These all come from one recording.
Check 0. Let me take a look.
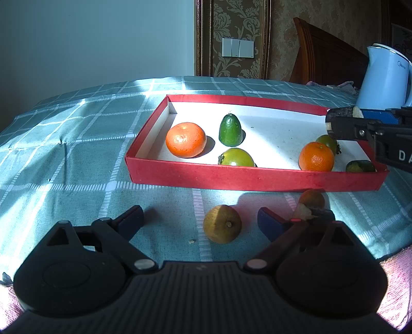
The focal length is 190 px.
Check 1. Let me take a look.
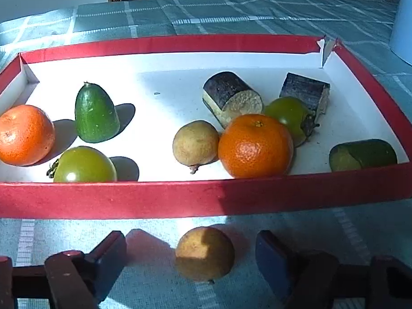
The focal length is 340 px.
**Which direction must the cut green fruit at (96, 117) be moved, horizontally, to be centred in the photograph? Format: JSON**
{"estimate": "right"}

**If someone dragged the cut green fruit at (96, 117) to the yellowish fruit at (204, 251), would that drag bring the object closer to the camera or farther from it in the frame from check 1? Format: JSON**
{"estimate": "closer"}

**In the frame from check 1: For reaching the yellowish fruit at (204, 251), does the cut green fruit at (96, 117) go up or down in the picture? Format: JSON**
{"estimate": "down"}

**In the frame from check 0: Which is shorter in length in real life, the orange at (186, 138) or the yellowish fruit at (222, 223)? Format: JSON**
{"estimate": "yellowish fruit"}

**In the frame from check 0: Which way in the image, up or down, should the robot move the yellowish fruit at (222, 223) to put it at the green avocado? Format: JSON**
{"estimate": "up"}

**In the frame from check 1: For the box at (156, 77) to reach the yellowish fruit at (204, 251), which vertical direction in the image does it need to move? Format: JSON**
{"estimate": "down"}

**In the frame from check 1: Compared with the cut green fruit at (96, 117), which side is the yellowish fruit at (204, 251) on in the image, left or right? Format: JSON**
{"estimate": "right"}

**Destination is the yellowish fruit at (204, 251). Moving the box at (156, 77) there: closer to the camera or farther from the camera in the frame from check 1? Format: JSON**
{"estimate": "closer"}

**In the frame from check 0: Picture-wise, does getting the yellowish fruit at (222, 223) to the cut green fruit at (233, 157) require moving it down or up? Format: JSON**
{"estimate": "up"}

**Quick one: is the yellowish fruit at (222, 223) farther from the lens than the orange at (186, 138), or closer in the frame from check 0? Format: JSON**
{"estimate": "closer"}

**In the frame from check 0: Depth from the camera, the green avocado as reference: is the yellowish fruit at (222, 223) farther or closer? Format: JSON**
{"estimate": "closer"}

